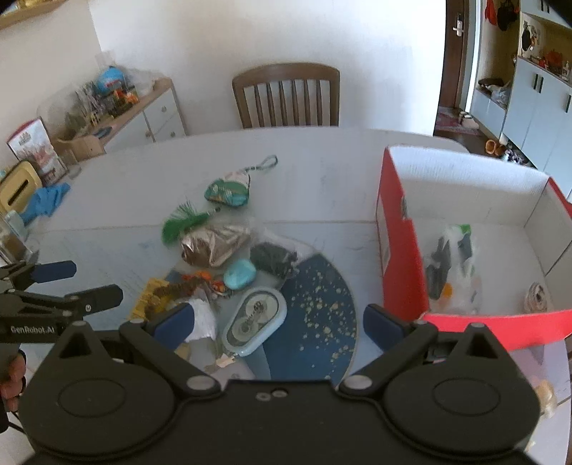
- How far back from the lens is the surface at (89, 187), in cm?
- 54 centimeters.
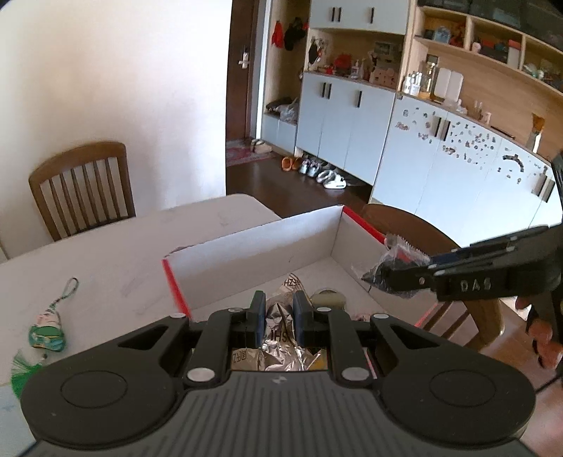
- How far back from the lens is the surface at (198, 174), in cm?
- 132 centimeters.
